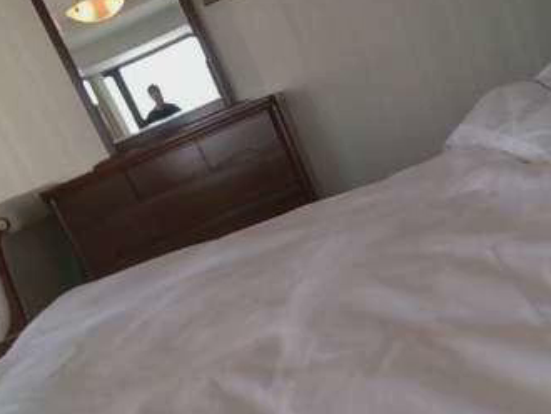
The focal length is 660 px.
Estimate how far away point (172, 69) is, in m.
3.25
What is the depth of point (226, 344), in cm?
79.7
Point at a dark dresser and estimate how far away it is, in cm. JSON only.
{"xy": [222, 174], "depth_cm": 298.0}
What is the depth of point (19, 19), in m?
3.18
